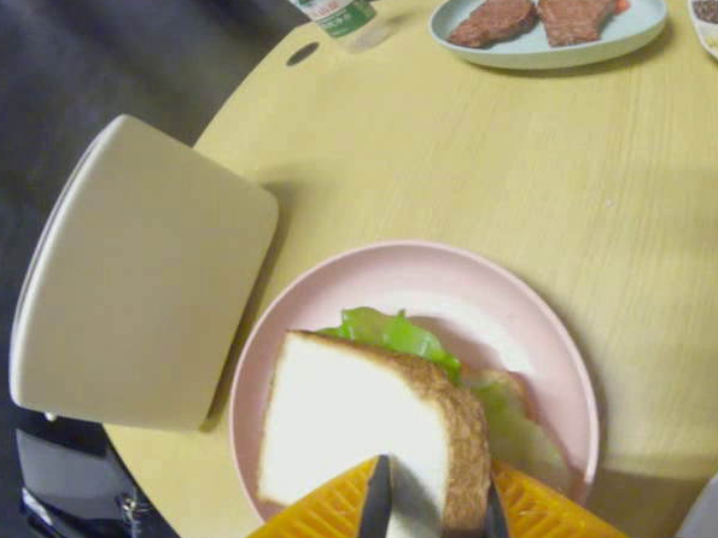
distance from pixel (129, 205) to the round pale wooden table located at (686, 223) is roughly 12.2 inches
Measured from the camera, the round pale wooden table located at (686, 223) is 5.6 inches away.
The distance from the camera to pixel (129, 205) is 8.5 inches.
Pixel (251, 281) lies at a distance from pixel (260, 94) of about 14.6 inches.
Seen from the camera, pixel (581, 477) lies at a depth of 4.4 inches.
